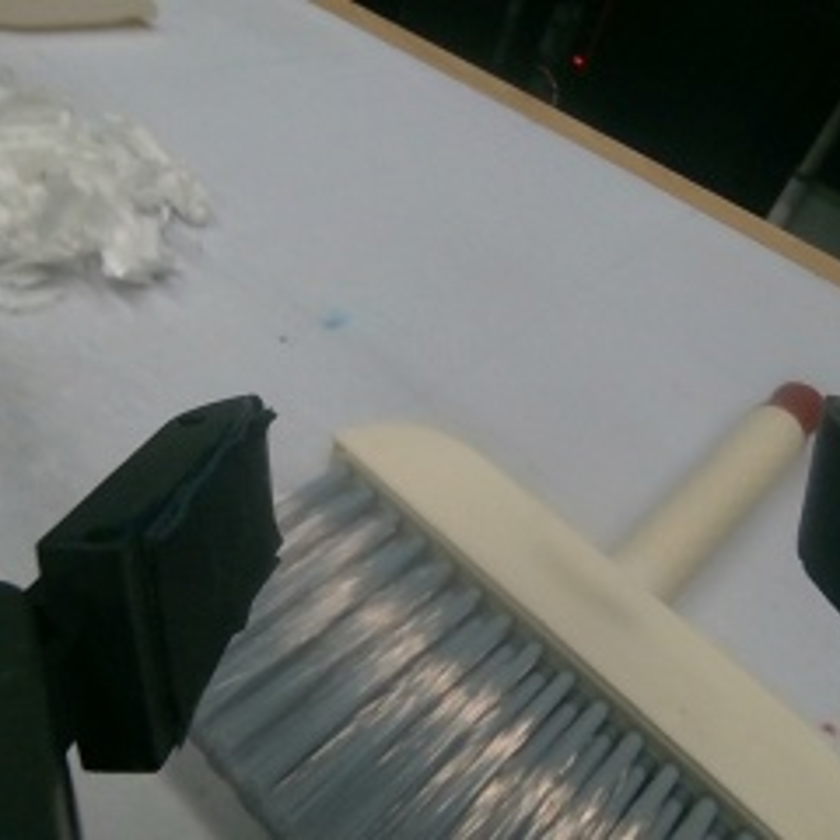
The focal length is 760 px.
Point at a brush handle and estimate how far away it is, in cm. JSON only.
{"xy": [677, 537], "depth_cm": 23.8}
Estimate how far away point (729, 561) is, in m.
0.242
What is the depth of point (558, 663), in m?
0.189
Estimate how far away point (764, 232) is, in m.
0.510
